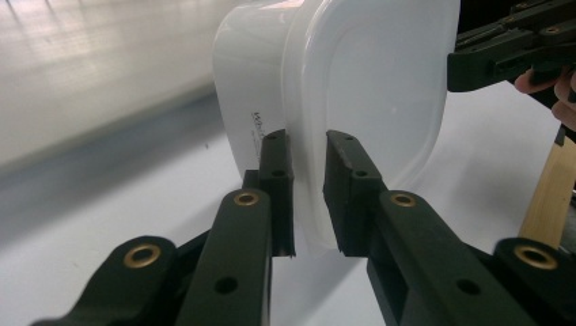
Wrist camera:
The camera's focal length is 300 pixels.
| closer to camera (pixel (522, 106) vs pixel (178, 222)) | Pixel (178, 222). |
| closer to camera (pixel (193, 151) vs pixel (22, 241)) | Pixel (22, 241). |
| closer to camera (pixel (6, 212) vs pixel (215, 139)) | Pixel (6, 212). |
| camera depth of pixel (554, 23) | 167 millimetres. |
